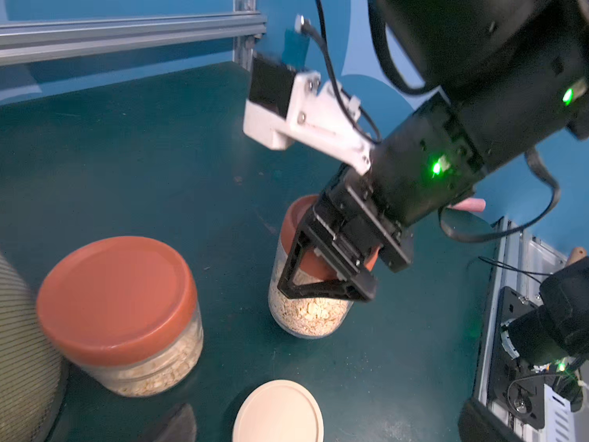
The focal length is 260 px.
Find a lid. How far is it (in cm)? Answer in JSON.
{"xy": [116, 300], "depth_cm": 15.6}
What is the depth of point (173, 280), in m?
0.173
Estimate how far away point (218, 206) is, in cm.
35.6
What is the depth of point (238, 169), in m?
0.407
